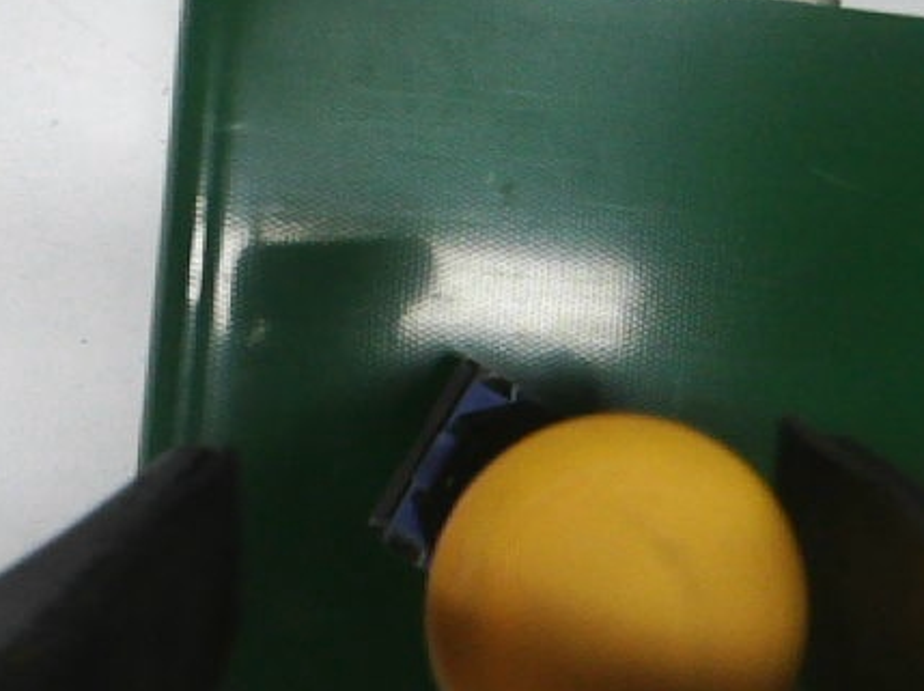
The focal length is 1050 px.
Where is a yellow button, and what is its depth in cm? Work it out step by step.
Pixel: (614, 605)
Edge pixels: (425, 612), (806, 612)
Size in pixels = 806 − 425 = 381 px
Physical size ≈ 4.2 cm
Depth = focal length × physical size / size in pixels = 1050 × 4.2 / 381 = 11.6 cm
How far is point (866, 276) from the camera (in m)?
0.186
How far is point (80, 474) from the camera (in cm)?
23.4
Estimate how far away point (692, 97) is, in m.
0.183
